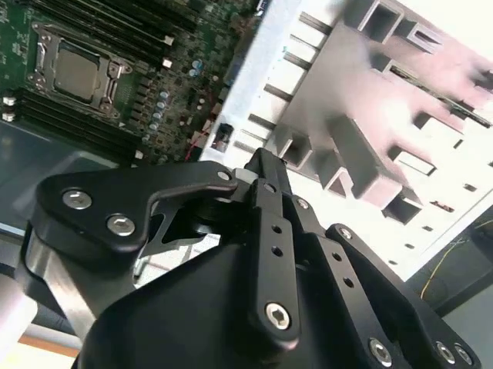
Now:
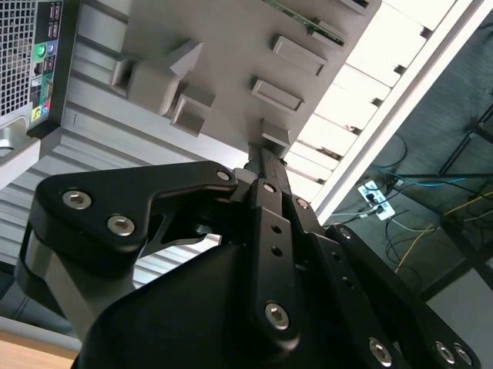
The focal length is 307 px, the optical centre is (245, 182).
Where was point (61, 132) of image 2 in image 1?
hidden
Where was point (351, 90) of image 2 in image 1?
[475, 156]
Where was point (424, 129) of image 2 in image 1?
hidden
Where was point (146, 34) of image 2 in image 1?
[305, 110]
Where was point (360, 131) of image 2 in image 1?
[475, 188]
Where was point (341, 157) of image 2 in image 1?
[452, 209]
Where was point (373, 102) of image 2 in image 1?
[491, 165]
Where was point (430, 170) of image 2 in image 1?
hidden
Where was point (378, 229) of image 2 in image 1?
hidden
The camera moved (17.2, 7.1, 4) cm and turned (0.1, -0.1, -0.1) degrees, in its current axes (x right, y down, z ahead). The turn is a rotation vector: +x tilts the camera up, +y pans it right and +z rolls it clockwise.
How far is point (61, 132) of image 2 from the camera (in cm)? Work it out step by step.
Same point in image 1: hidden, so can't triangulate
Depth: about 36.7 cm
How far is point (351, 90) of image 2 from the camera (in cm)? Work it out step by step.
Same point in image 1: (475, 156)
Lens distortion: small
Corrected for the turn = (475, 156) rotated by (-0.1, 0.1, 0.1) degrees = (476, 157)
Parallax in x = 476 - 351 = 125 px
Pixels from centre = 476 - 245 = 231 px
Depth = (focal length * move right - pixels from centre * move ahead) / parallax = (307 * 17.2 - 231 * 4) / 125 = (5280.4 - 924) / 125 = 4356.4 / 125 = 34.9 cm
